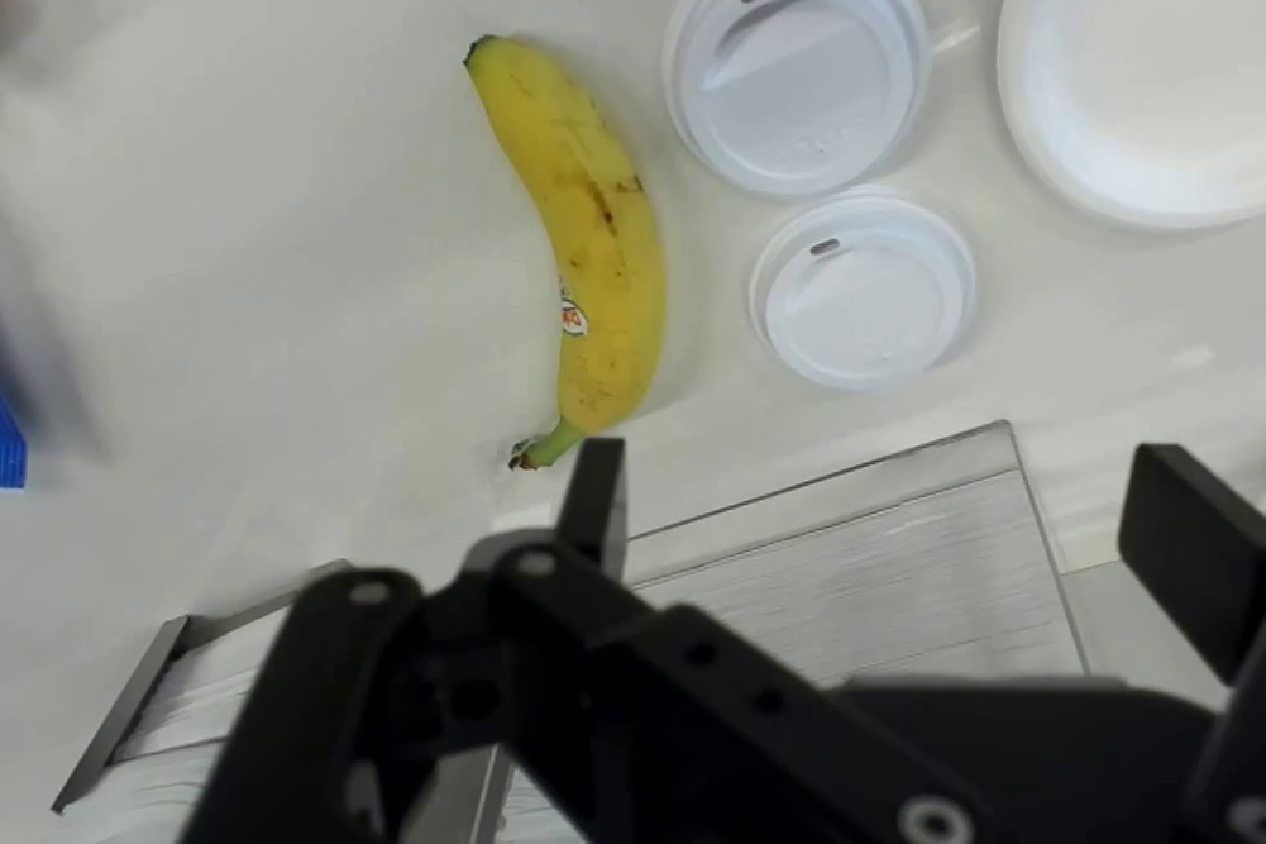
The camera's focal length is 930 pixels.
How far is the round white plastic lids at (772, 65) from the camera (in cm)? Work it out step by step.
Real size ≈ 8.9 cm
Endpoints: (662, 65), (930, 65)
Size in the image = 930 - 662 = 268 px
Distance = focal length · real size / size in the image = 930 · 8.9 / 268 = 30.9 cm
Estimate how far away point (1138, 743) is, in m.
0.09
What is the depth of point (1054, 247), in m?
0.35
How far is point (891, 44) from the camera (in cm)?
29.7
